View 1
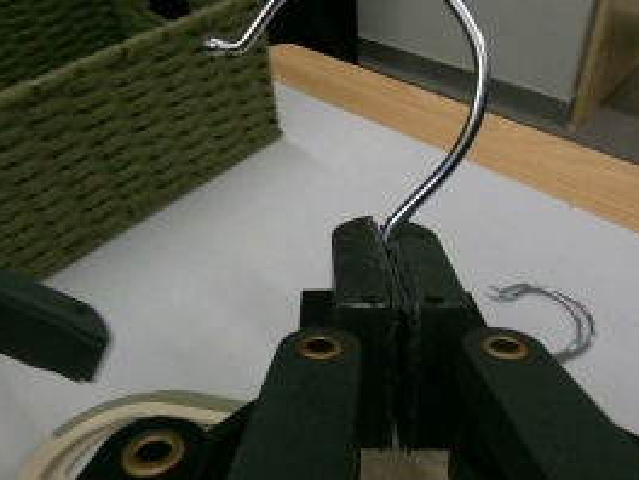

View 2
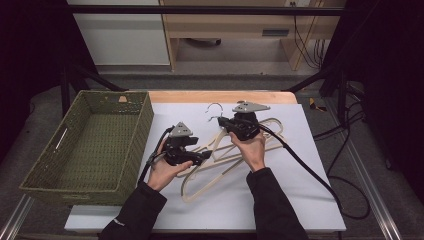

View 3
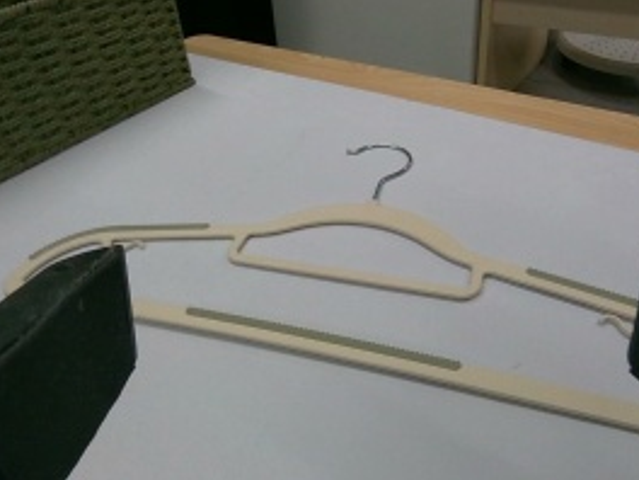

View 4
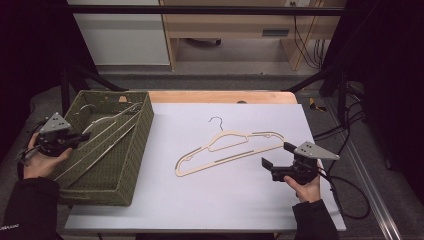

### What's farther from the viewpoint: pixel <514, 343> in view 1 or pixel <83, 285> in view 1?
Pixel <83, 285> in view 1

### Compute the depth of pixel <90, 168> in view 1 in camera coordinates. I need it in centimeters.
Around 33.4 centimeters

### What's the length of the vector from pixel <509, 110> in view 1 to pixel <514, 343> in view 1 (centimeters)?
Around 155.2 centimeters

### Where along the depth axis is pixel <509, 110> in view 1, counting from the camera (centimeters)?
Around 148.6 centimeters

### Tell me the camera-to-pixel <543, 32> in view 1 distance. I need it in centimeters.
Around 134.1 centimeters

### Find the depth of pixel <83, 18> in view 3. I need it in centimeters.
Around 43.9 centimeters

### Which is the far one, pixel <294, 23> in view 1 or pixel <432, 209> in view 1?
Pixel <294, 23> in view 1

